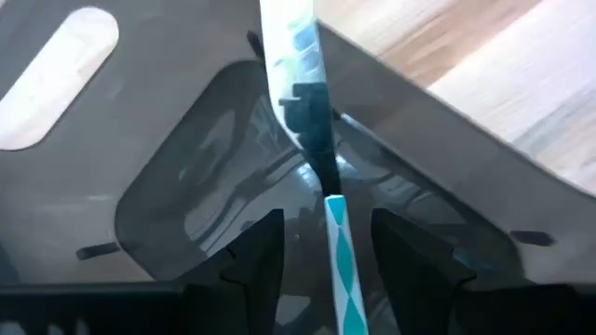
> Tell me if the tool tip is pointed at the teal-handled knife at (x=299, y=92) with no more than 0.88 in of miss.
no
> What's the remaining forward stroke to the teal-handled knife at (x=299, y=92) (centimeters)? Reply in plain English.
In the gripper's forward direction, the gap from the tips to the teal-handled knife at (x=299, y=92) measures 1.6 cm.
